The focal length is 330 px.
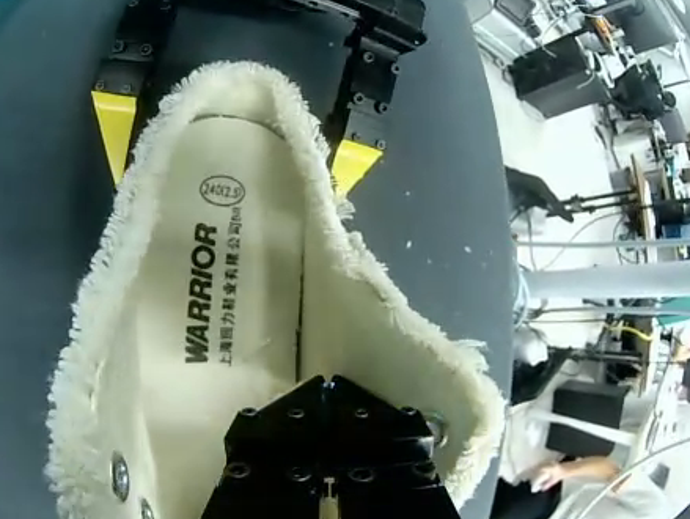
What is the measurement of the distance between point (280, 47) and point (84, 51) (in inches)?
4.41

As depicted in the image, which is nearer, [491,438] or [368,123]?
[491,438]

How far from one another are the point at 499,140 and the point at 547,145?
6.810ft

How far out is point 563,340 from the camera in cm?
155.1

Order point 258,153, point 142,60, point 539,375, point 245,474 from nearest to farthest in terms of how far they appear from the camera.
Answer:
point 245,474 → point 142,60 → point 258,153 → point 539,375

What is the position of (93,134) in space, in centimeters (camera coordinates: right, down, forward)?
(-11.2, -5.7, 11.0)

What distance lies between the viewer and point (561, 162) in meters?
1.915

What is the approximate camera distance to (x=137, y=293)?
0.331ft

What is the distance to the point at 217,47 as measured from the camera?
0.465 ft

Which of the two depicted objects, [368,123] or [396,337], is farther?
[368,123]

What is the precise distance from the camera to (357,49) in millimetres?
123

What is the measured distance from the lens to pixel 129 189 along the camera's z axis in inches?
3.05

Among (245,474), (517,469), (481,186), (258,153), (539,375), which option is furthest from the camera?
(517,469)

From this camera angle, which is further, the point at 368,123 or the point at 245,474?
the point at 368,123

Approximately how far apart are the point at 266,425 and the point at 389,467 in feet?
0.108

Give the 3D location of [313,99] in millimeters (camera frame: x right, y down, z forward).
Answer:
(-16, -88, 169)

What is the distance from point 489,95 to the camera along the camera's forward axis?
270 mm

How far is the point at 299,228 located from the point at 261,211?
0.65 inches

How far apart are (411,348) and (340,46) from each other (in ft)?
0.625

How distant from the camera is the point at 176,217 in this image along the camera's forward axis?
109 millimetres

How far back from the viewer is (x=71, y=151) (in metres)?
0.104

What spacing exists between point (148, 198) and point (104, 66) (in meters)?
0.062

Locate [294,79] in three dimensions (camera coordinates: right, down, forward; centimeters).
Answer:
(-2.7, -10.0, 16.4)
